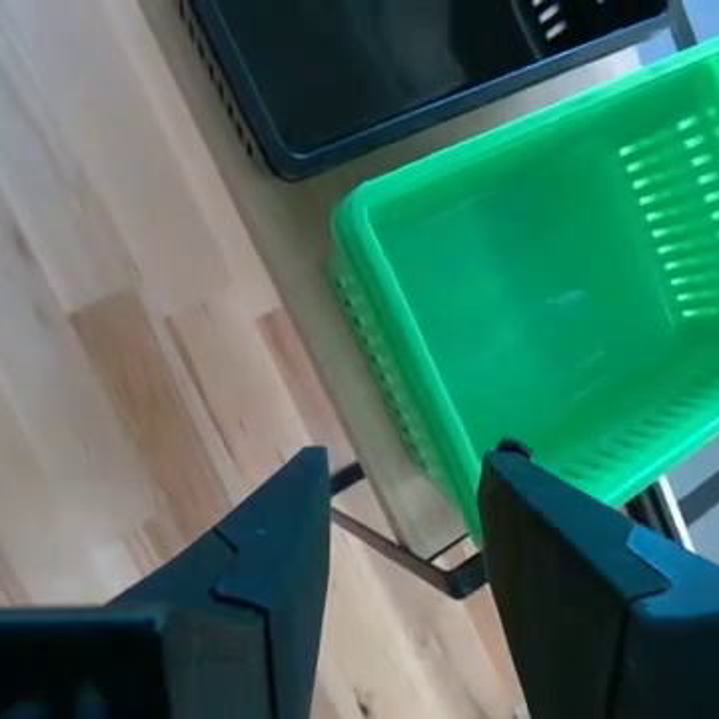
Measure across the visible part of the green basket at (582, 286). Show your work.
True span: about 11.3 cm
Edges: (520, 121), (663, 472)
Apparent span = sqrt((663 - 520)^2 + (472 - 121)^2) = 379 px
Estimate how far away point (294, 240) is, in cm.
23.3
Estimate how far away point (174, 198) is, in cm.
36.4
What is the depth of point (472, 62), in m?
0.25
